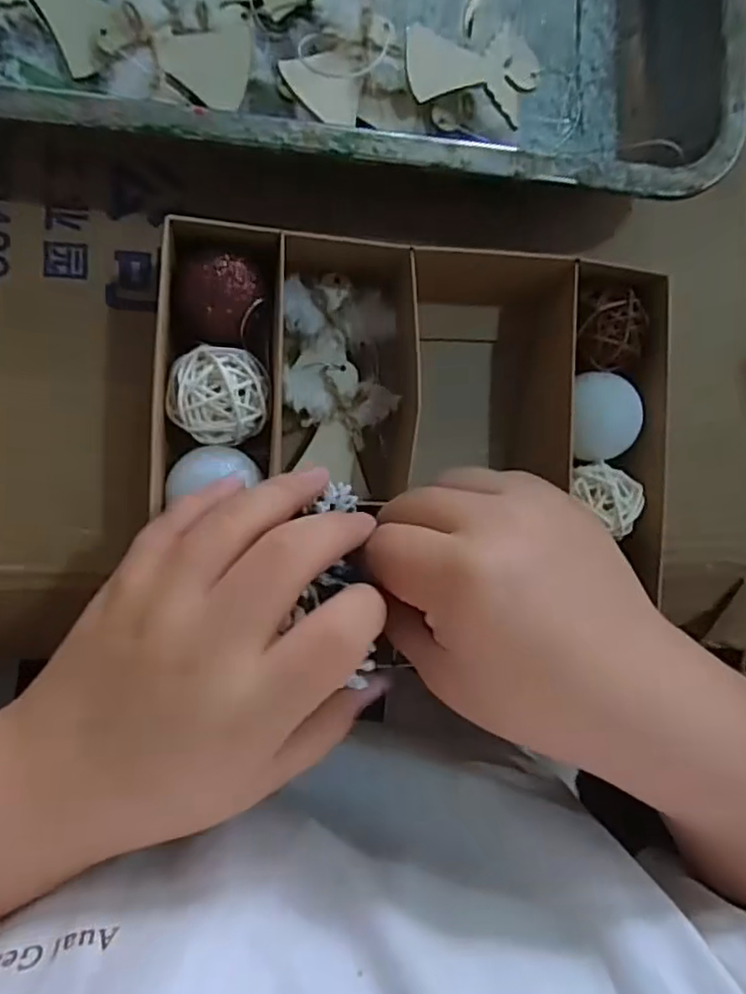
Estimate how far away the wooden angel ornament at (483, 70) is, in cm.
29.2
